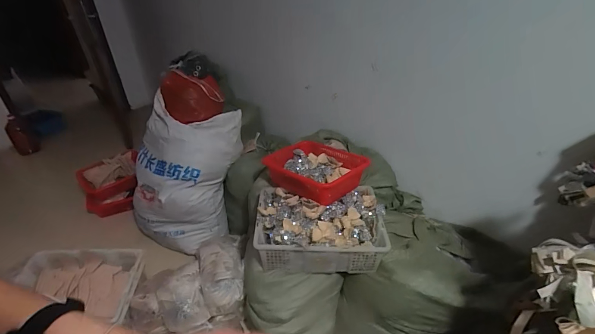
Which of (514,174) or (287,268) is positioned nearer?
(287,268)

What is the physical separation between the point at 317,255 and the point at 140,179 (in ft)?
3.484

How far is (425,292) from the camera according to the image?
1.064 meters

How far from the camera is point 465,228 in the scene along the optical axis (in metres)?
1.440

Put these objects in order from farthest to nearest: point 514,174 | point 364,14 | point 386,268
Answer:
point 514,174 → point 386,268 → point 364,14

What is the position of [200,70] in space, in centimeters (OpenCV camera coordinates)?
(-57.3, -57.0, 185.2)

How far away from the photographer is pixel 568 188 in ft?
2.423

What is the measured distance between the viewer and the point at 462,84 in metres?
1.372

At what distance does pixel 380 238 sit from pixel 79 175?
195.5 centimetres

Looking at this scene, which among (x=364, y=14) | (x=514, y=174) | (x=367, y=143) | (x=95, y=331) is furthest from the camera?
(x=367, y=143)

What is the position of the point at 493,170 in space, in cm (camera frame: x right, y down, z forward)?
(98.6, 1.8, 157.9)

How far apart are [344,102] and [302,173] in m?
0.652

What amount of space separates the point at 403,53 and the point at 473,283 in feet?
3.063

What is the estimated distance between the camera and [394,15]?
1.001 metres

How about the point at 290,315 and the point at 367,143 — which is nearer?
the point at 290,315

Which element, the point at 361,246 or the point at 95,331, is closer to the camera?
the point at 95,331

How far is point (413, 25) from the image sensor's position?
1.043m

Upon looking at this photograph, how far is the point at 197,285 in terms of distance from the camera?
131.8 centimetres

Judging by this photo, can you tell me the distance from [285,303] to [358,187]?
21.30 inches

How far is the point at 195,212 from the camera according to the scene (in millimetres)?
1574

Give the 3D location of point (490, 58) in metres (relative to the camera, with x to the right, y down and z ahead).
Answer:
(0.740, -0.417, 1.204)

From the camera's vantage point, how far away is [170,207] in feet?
5.069

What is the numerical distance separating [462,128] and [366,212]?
772 mm
